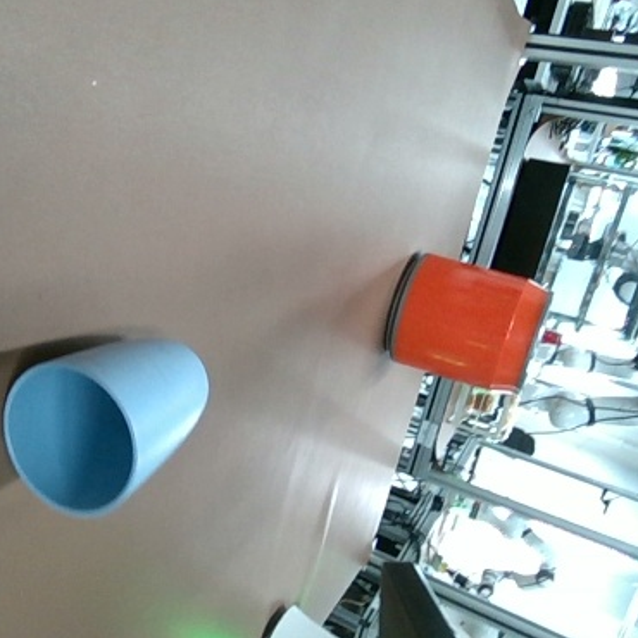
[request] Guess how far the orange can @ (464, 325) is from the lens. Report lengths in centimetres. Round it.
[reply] 95 centimetres.
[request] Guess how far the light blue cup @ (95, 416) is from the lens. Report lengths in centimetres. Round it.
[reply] 38 centimetres.
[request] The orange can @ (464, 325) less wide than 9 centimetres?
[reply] No.
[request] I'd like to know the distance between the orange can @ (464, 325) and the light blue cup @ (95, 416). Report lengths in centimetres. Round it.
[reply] 71 centimetres.
